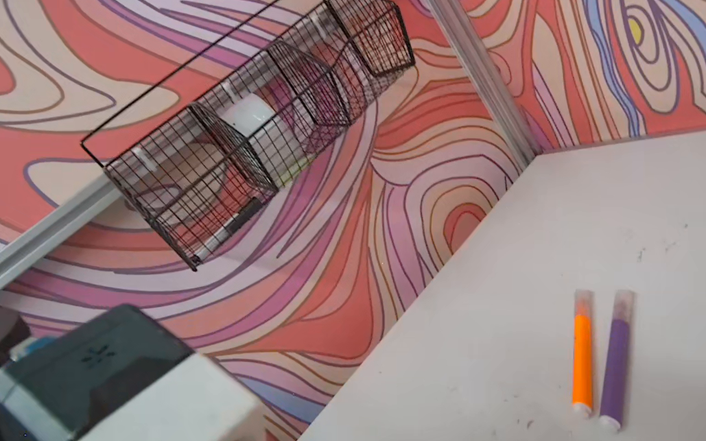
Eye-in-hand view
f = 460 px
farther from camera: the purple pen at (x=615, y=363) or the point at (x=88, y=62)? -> The point at (x=88, y=62) is the more distant one.
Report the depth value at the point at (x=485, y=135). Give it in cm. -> Somewhere near 80.4 cm.
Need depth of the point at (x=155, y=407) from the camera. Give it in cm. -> The depth is 10.0 cm.
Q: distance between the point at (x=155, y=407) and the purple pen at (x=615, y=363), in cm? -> Best guess: 36.9 cm.
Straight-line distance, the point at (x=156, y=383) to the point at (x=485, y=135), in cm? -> Roughly 77.5 cm in a straight line.
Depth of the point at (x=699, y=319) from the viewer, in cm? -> 33.8 cm, roughly.
